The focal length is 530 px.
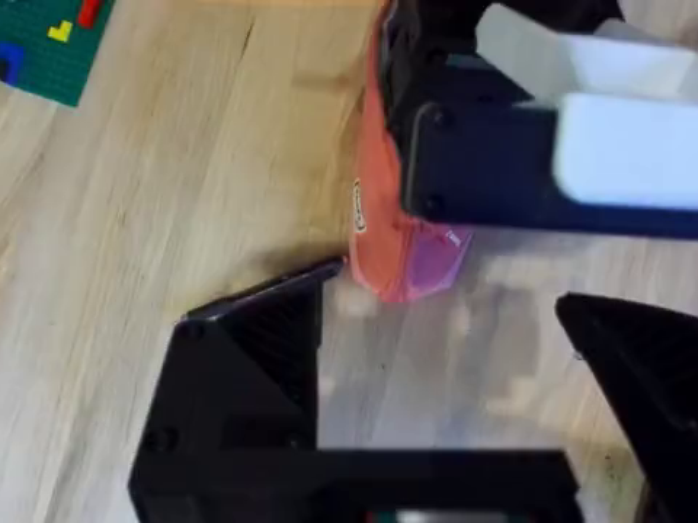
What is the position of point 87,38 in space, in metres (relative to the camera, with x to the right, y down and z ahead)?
(-0.215, -0.184, 0.428)

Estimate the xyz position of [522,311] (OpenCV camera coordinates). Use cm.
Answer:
(13.0, 3.8, 40.4)

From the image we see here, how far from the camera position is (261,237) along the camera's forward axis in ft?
1.36

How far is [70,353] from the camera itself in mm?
412

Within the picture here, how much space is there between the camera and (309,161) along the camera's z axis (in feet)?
1.37

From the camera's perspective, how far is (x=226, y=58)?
1.398 ft

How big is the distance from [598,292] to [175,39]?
387 mm

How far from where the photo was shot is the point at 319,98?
422 millimetres

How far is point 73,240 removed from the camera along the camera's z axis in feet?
1.37

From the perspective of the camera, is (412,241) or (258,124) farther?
(258,124)

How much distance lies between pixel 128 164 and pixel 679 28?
441 mm

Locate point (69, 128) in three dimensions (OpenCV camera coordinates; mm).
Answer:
(-230, -109, 426)

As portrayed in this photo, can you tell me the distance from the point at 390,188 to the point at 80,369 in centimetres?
28.7

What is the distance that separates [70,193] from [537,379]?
394 millimetres

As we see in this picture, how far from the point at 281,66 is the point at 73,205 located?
0.20m

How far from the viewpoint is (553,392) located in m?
0.40

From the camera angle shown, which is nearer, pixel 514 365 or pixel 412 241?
pixel 412 241

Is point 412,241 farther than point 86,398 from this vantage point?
No

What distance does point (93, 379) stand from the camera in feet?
1.34

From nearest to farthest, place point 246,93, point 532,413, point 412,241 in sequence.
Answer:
point 412,241 < point 532,413 < point 246,93

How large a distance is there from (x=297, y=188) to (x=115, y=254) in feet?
0.51

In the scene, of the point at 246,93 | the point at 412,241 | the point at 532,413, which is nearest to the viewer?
the point at 412,241

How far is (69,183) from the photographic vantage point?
1.385ft
